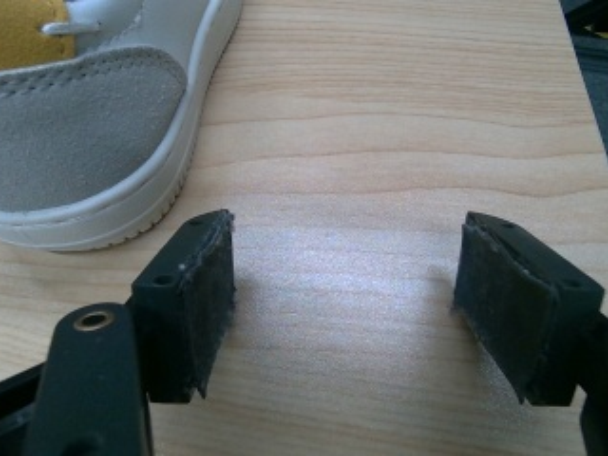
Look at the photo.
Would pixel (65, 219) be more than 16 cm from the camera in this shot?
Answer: no
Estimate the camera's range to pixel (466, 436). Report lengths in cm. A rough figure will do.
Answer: Roughly 9 cm from the viewpoint.
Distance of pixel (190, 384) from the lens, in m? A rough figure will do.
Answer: Maybe 0.07 m.
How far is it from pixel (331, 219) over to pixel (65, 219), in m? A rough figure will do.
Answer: Best guess: 0.07 m.
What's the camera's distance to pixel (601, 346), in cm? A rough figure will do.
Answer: Roughly 6 cm.
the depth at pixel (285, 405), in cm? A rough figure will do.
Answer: 9 cm, roughly.
